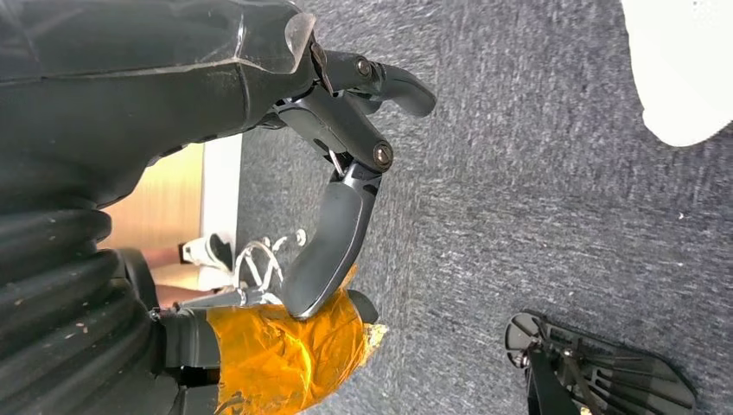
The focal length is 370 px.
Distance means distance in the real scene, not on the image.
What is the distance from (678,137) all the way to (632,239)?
0.18 metres

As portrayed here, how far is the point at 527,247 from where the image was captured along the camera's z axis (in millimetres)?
593

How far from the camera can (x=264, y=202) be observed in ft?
3.93

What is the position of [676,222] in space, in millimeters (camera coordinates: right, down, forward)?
(384, 15, 459)

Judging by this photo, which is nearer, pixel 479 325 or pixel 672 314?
pixel 672 314

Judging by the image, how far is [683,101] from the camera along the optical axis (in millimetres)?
358

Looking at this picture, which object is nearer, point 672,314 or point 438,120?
point 672,314

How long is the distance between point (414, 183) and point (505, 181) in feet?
0.63

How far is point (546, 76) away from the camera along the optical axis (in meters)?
0.56

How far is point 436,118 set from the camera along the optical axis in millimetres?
714

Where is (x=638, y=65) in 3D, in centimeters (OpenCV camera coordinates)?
(32.9, -17.8, 44.9)

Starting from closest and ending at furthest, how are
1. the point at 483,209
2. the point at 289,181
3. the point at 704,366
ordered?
1. the point at 704,366
2. the point at 483,209
3. the point at 289,181

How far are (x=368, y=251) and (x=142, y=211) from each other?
100.1cm

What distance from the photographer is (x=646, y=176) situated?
480mm

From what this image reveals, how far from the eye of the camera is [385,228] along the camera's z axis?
81.8cm

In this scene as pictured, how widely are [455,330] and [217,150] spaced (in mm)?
1130

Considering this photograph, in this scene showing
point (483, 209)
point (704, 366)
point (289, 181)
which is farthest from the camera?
point (289, 181)

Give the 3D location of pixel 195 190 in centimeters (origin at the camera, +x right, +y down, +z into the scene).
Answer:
(-69.7, -8.2, 149.7)

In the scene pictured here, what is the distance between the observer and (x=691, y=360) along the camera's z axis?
0.45 metres

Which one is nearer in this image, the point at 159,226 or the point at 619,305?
the point at 619,305

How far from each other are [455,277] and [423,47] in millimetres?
452

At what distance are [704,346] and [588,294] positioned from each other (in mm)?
132

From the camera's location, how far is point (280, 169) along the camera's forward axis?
1.12 metres
